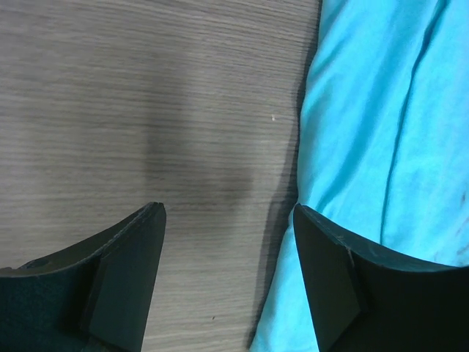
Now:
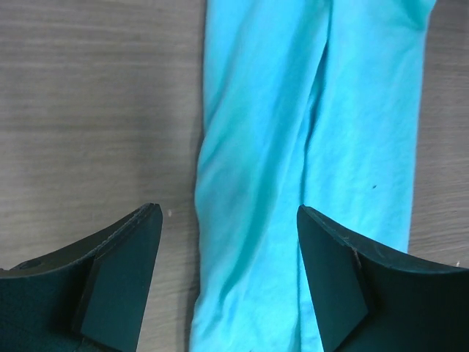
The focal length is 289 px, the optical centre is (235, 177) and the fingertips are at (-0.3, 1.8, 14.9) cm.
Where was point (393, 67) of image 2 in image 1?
out of view
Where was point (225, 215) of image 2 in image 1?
[335, 122]
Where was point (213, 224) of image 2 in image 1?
[323, 129]
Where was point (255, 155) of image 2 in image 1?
[368, 67]
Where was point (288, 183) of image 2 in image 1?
[392, 107]
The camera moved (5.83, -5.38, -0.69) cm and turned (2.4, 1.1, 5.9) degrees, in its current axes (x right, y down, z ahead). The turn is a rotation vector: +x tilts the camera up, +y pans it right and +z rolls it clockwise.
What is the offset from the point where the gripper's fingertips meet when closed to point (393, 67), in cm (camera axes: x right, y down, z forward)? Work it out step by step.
In image 1: out of view, so can't triangulate
Depth by eye ~ 21.8 cm
Right of the camera ~ 12.1 cm
Down from the camera ~ -8.4 cm
Offset = (right, down, depth) - fingertips = (12.1, -8.4, 21.8) - (-0.3, 1.8, 14.9) = (12.4, -10.2, 6.9) cm
Between the fingers? no
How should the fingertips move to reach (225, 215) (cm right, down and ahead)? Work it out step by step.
In image 1: (335, 122)
Lens distortion: small
Corrected for the turn = (335, 122) rotated by (-2.4, -1.1, -5.9) degrees = (323, 125)
Shift in x = 323 - 225 = 98 px
Pixels from centre = 323 - 235 = 88 px
Depth = (focal length * move right - pixels from centre * move ahead) / shift = (289 * 5.83 - 88 * (-0.69)) / 98 = (1684.87 - (-60.72)) / 98 = 1745.59 / 98 = 17.8 cm
Right of the camera = (x - centre x) * depth / focal length = (225 - 235) * 17.8 / 289 = -0.6 cm
Down from the camera = (y - centre y) * depth / focal length = (215 - 177) * 17.8 / 289 = 2.3 cm
Offset = (right, down, depth) - fingertips = (-0.6, 2.3, 17.8) - (-0.3, 1.8, 14.9) = (-0.3, 0.5, 2.9) cm
Between the fingers? no
